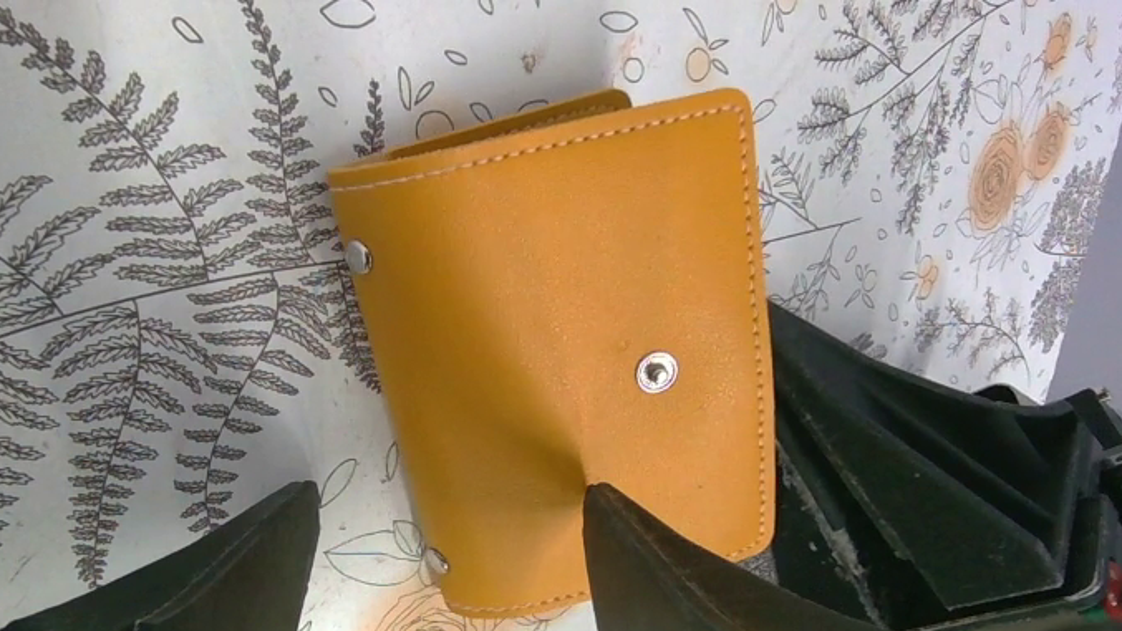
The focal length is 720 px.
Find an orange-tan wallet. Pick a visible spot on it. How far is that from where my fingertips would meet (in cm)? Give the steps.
Where the fingertips would meet: at (447, 494), depth ≈ 14.9 cm
Orange-tan wallet: at (564, 315), depth ≈ 13.4 cm
Forward = object depth - fingertip depth = 13.4 - 14.9 = -1.5 cm
Right of the fingertips ≈ 2.2 cm
Down from the fingertips ≈ -3.5 cm
Straight-line distance = √(forward² + right² + down²) = √((-1.5)² + 2.2² + (-3.5)²) = 4.4 cm
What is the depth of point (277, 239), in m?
0.13
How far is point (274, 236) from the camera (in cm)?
13.3
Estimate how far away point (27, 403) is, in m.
0.12
